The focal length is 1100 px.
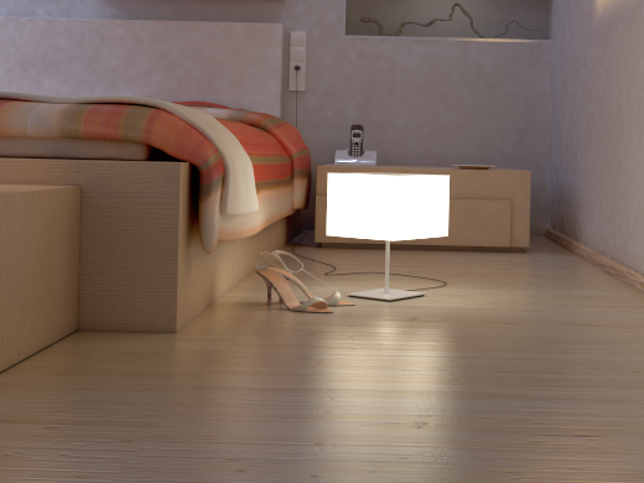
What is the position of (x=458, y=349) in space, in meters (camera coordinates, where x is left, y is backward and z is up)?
(-0.27, -2.20, -0.22)

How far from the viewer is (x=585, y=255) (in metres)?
4.08

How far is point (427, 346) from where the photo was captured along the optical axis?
7.36 ft

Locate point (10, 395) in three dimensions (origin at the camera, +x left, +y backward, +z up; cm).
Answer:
(48, -177, -24)

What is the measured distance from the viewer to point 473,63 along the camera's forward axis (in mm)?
5246

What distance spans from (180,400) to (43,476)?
410 millimetres

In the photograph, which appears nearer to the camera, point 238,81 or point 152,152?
point 152,152

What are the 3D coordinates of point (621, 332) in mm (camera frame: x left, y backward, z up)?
(-669, -2441, -204)

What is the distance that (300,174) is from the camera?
4.27m

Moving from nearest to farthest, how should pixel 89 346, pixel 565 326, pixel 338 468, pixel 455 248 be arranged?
1. pixel 338 468
2. pixel 89 346
3. pixel 565 326
4. pixel 455 248

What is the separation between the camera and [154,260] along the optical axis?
2351 mm

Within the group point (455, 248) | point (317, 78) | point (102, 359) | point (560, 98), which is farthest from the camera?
point (317, 78)

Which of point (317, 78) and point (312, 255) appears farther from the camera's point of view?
point (317, 78)

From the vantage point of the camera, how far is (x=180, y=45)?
17.2 feet

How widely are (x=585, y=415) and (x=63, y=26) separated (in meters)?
4.16

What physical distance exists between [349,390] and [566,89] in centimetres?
324

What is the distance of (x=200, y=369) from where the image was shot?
198cm

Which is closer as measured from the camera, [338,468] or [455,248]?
[338,468]

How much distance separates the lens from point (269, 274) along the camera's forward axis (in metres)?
2.78

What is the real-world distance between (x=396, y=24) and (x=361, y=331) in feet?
11.2

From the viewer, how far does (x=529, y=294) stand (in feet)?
10.1

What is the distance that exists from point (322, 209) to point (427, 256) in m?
0.52

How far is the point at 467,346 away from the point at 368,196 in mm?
713
